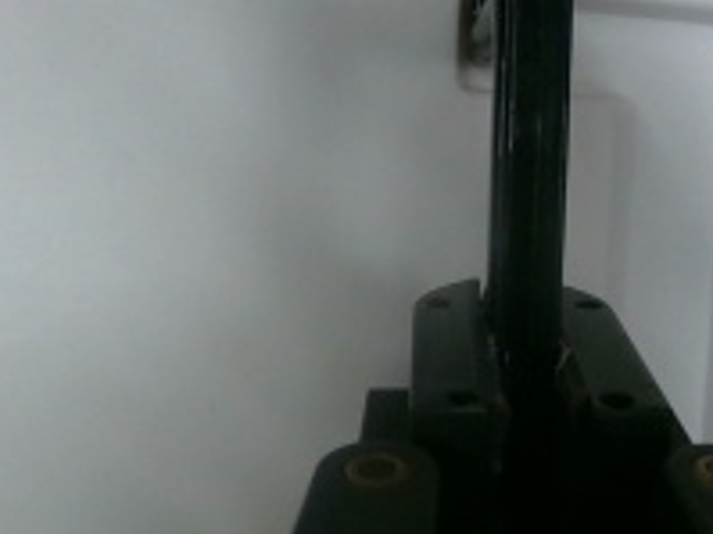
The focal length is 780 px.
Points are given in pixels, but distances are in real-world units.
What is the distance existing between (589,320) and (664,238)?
3.19 inches

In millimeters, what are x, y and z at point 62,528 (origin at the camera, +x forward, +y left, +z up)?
(147, 54, -49)

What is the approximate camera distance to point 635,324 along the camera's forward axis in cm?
16.9

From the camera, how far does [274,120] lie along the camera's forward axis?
0.484ft

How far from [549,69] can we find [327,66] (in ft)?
0.245

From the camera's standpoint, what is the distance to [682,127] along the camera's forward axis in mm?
165

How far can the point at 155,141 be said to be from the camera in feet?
0.471

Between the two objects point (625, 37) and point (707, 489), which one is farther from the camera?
point (625, 37)

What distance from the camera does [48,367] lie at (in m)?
0.144

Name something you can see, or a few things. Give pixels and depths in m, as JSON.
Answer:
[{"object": "white lid", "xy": [170, 299], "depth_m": 0.147}]

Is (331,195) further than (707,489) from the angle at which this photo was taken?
Yes

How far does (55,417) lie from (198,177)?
0.166 ft

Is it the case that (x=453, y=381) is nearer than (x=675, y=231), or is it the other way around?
(x=453, y=381)

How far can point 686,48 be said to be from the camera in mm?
164

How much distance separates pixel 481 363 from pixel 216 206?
77mm

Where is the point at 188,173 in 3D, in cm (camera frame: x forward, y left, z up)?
(14.5, 3.0, 1.7)

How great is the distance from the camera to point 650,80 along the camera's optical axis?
0.163 metres

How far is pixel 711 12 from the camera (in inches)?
6.44
